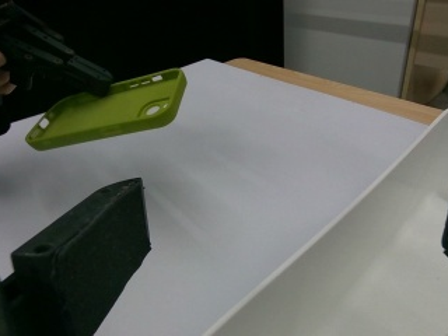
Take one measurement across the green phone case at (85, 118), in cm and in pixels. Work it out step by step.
Real span ≈ 15.8 cm
Edge pixels: (28, 133), (183, 93)
Apparent span = √((183 − 28)² + (133 − 93)²) = 160 px
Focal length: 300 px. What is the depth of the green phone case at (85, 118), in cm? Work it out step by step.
Depth = focal length × real span ÷ apparent span = 300 × 15.8 ÷ 160 = 29.6 cm
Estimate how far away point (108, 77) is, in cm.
30.9
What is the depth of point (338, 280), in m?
0.20
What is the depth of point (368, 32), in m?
1.44
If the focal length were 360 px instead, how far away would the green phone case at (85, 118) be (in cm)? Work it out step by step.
Depth = focal length × real span ÷ apparent span = 360 × 15.8 ÷ 160 = 35.5 cm
